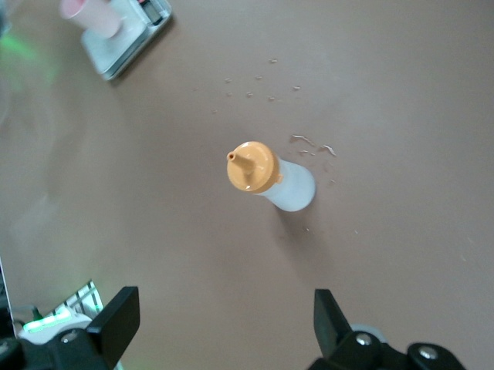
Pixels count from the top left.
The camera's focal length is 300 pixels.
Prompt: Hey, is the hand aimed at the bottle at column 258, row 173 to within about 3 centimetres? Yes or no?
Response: No

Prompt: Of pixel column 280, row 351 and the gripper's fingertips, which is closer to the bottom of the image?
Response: Pixel column 280, row 351

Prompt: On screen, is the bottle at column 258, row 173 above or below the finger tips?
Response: Above

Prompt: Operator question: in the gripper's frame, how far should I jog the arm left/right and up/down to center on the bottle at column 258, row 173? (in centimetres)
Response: Right by 2.1 centimetres, then up by 5.7 centimetres

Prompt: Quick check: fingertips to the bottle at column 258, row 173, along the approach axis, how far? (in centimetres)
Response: 14.4 centimetres

